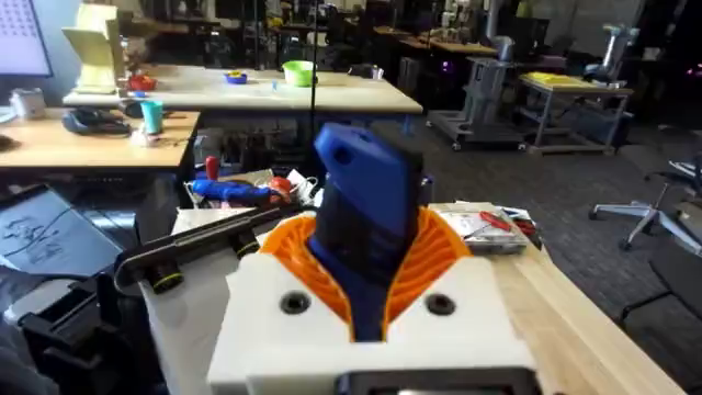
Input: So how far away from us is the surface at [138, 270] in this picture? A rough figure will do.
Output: 21cm.
